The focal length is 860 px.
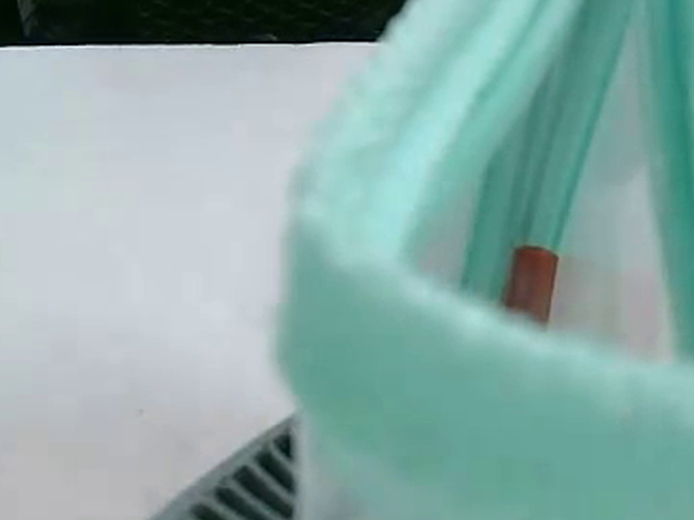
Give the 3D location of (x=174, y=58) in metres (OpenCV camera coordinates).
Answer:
(-0.087, -0.103, 0.444)

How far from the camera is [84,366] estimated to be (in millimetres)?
299

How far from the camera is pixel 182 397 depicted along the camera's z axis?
0.29 m

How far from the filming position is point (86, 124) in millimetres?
399

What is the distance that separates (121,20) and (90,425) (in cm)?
49.7

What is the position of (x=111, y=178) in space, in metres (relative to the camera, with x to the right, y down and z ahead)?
(-0.099, -0.035, 0.373)

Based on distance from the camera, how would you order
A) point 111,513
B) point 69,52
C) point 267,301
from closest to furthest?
point 111,513, point 267,301, point 69,52

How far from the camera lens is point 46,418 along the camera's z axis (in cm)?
28.4

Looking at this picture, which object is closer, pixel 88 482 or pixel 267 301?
pixel 88 482

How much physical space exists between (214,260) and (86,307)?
5.0 cm

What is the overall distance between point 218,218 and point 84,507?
0.14 meters

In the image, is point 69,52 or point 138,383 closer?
point 138,383

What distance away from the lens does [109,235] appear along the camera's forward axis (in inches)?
13.70

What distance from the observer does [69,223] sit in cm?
35.1

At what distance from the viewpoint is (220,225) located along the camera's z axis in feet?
1.17

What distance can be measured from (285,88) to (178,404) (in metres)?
0.20

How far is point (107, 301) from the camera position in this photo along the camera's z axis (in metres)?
0.32

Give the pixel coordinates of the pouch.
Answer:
(567,435)
